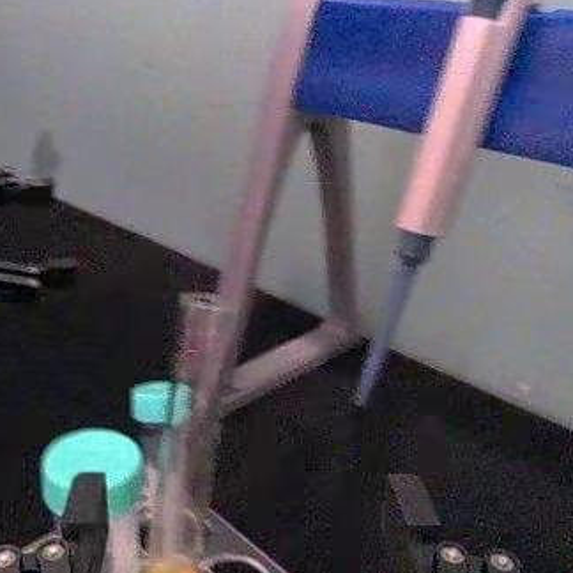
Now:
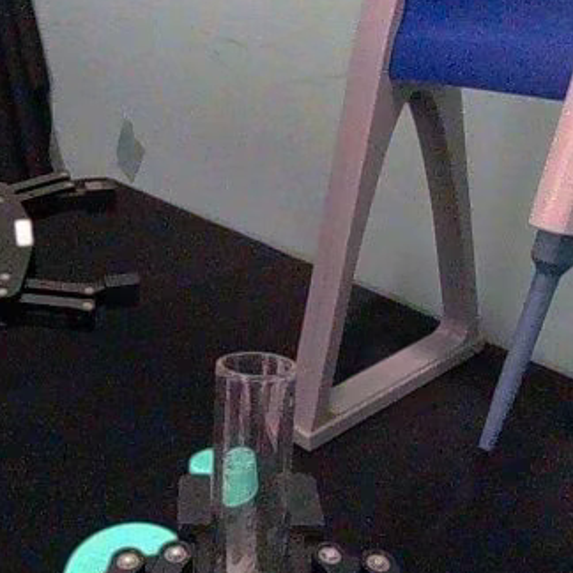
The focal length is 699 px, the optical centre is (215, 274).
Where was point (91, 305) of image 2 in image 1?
[36, 282]
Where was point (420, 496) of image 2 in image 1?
[305, 454]
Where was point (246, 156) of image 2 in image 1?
[160, 170]
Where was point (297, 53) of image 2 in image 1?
[212, 82]
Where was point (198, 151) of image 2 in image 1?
[115, 163]
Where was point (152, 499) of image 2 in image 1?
hidden
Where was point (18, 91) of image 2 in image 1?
out of view
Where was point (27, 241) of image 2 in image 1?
out of view
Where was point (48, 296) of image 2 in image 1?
out of view
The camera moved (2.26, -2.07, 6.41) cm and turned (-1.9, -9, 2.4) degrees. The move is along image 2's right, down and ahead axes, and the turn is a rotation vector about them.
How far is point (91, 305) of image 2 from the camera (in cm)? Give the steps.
In image 1: (36, 282)
Lens distortion: small
With the camera's turn undone = (36, 282) rotated by (1.9, 9, -2.4) degrees = (149, 264)
Shift in x = 149 - 91 = 58 px
Pixels from centre = 149 - 215 = -66 px
Depth = (focal length * move right - pixels from centre * move ahead) / shift = (699 * 2.26 - (-66) * 6.41) / 58 = (1579.74 - (-423.06)) / 58 = 2002.8 / 58 = 34.5 cm
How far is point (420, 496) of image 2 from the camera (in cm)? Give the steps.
In image 1: (305, 454)
Lens distortion: small
With the camera's turn undone = (305, 454) rotated by (1.9, 9, -2.4) degrees = (426, 429)
Shift in y = 429 - 496 = -67 px
Pixels from centre = 429 - 274 = 155 px
Depth = (focal length * move down - pixels from centre * move ahead) / shift = (699 * (-2.07) - 155 * 6.41) / (-67) = (-1446.93 - 993.55) / (-67) = -2440.48 / (-67) = 36.4 cm
